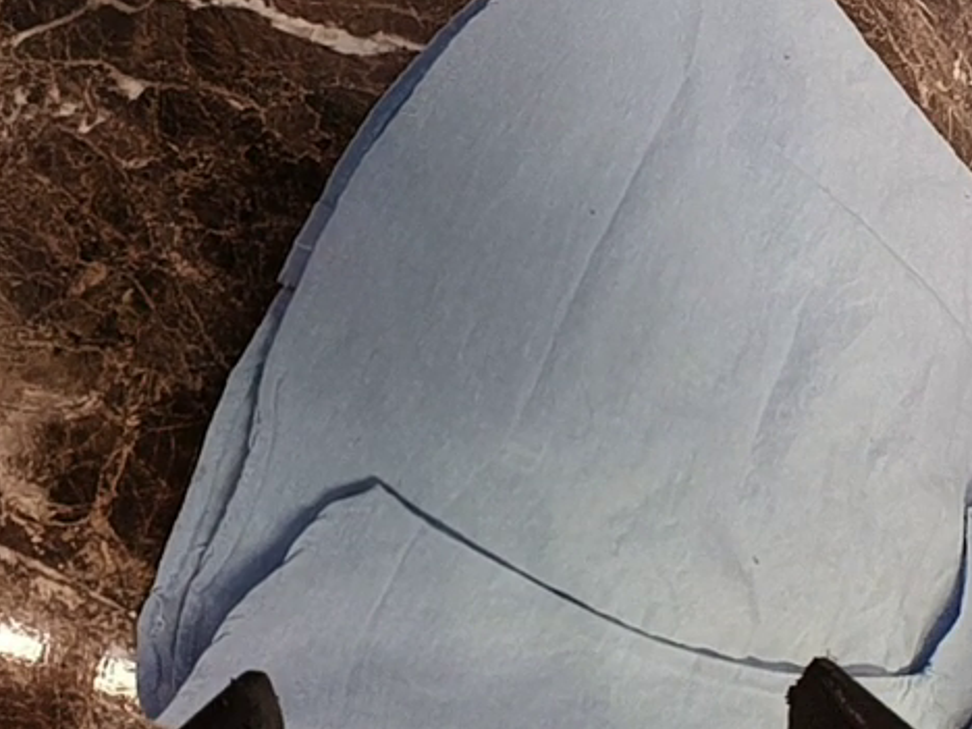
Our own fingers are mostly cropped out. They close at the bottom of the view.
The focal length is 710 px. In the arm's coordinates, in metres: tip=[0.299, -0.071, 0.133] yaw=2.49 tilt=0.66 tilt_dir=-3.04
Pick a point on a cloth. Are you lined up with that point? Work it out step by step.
Cloth: pixel (657, 383)
Going straight down, the gripper lands at: (343, 538)
Gap right in the picture ≈ 0.109 m
Gap up in the picture ≈ 0.038 m
Picture right, in the arm's axes = (cos(yaw), sin(yaw)) = (cos(2.49), sin(2.49)) = (-0.795, 0.606)
Picture up, in the arm's axes = (-sin(yaw), cos(yaw)) = (-0.606, -0.795)
Move = gap right · picture right + gap up · picture up = 0.109 · (-0.795, 0.606) + 0.038 · (-0.606, -0.795) = (-0.110, 0.036) m
Goal = tip + move = (0.299, -0.071) + (-0.110, 0.036) = (0.189, -0.035) m
Distance to move = √((-0.110)² + 0.036²) = 0.116 m
Lined up (within 0.02 m)? 0.116 ≥ 0.02, so no
